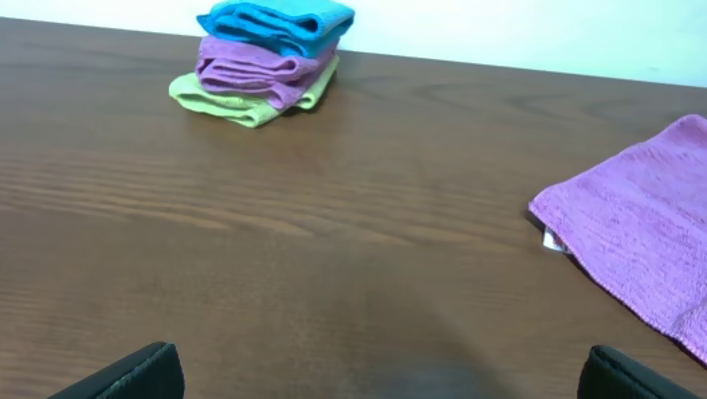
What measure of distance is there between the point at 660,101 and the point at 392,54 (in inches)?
14.07

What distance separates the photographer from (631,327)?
10.93 inches

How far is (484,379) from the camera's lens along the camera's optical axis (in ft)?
0.803

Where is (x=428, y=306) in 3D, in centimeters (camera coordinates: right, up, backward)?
(4.9, -7.0, -28.2)

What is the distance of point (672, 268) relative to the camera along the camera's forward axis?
12.52 inches

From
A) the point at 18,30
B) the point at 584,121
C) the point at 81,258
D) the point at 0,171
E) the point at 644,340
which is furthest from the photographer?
the point at 18,30

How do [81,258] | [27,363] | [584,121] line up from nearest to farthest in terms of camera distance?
[27,363] < [81,258] < [584,121]

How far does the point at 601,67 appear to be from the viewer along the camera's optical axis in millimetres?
595

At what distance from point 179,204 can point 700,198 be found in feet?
1.505

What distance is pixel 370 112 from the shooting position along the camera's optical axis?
47.1cm

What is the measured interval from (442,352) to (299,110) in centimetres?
29.8

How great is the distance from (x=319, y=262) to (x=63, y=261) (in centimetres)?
16.8

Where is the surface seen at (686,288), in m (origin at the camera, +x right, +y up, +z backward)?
(0.246, -0.065, -0.304)

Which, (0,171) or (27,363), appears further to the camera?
(0,171)

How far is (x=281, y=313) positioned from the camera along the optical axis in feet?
0.895

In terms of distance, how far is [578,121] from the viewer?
1.605 ft

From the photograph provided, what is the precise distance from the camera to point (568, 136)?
46.1cm

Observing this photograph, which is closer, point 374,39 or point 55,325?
point 55,325

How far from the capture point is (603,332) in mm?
273

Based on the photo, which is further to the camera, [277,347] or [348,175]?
[348,175]

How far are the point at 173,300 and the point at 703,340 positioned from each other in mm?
343

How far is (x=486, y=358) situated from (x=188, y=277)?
196 mm

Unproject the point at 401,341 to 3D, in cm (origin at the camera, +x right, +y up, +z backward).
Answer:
(3.0, -8.7, -26.1)
